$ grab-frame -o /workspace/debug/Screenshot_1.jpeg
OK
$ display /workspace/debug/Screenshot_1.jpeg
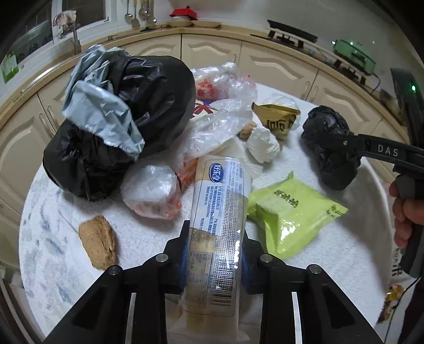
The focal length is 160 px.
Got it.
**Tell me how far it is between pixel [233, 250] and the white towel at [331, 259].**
16.2 cm

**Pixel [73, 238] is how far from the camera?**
15.5 cm

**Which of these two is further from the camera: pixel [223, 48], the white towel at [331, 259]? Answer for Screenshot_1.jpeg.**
pixel [223, 48]

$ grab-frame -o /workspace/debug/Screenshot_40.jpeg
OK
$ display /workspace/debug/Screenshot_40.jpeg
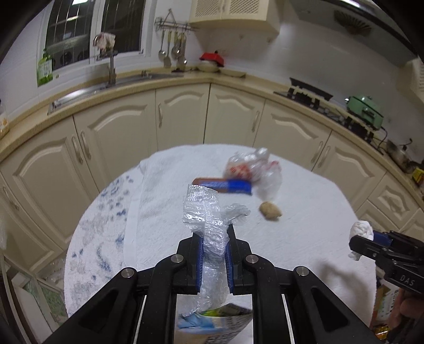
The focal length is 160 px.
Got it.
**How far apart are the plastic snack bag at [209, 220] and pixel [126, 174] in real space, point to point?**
26.2 cm

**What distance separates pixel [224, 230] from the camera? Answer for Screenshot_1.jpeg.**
9.6 cm

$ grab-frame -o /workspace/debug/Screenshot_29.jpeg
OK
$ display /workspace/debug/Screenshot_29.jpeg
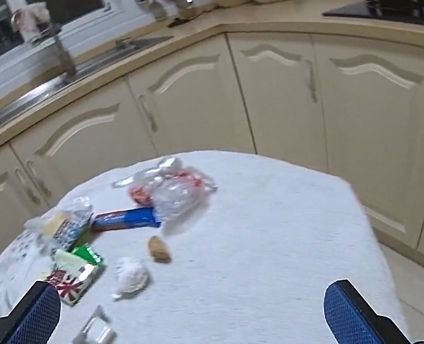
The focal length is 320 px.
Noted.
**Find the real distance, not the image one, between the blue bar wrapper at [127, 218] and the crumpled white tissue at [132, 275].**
11.1 cm

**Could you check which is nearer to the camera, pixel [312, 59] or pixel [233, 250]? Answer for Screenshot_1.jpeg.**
pixel [233, 250]

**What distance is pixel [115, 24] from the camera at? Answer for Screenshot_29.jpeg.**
138.4 cm

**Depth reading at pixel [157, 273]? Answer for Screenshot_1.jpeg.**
6.8 cm

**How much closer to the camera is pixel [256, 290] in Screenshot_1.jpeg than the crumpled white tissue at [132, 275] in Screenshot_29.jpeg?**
23.8 cm

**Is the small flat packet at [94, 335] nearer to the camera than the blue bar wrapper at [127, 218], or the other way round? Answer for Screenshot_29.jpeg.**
the small flat packet

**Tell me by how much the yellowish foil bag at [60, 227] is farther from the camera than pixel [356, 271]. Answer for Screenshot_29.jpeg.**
14.4 cm

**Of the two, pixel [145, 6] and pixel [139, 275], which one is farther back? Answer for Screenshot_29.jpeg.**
pixel [145, 6]

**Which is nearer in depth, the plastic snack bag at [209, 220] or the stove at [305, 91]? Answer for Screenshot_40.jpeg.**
the plastic snack bag

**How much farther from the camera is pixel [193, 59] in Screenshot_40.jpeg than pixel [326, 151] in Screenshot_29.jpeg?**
23.7 cm

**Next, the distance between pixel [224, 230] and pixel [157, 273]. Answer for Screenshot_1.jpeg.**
4.5 cm

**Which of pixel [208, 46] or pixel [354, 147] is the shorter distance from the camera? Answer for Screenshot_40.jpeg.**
pixel [354, 147]

